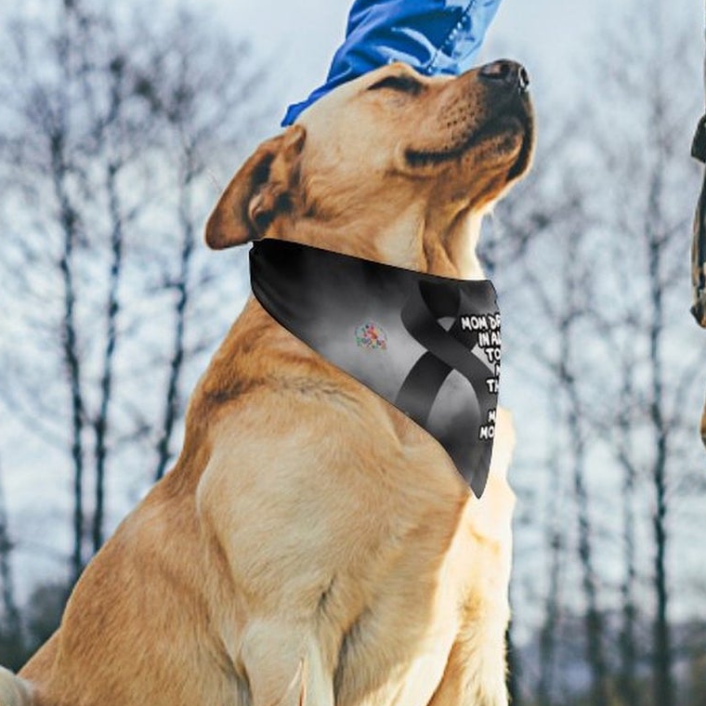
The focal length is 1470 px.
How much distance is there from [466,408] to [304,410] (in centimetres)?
33

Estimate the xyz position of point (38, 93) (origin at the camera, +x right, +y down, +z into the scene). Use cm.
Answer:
(-355, -293, 1691)

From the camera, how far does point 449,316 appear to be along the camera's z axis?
10.3 feet

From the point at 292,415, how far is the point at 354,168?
24.6 inches

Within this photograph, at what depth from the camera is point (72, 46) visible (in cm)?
1703

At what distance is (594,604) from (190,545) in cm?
1599

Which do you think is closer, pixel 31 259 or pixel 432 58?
pixel 432 58

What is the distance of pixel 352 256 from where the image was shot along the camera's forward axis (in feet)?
10.4

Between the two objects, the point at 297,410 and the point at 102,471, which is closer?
the point at 297,410

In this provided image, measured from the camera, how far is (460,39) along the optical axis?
3331mm

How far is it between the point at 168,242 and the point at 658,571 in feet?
24.0

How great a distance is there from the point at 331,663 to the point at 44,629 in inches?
555

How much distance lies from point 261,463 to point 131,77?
14461 millimetres

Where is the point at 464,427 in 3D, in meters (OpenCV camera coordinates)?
(0.23, 0.15, 2.99)

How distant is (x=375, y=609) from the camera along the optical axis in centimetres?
291

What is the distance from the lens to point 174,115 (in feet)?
55.1

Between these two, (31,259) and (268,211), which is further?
(31,259)

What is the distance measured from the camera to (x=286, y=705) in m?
2.79

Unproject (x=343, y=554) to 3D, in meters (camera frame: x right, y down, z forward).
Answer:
(-0.02, 0.40, 2.89)

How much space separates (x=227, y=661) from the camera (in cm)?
308

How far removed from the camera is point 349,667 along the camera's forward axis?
2912 mm
